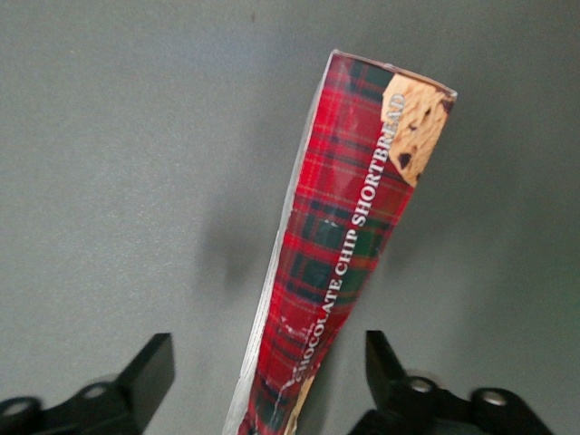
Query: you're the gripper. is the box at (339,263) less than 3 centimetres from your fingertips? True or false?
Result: false
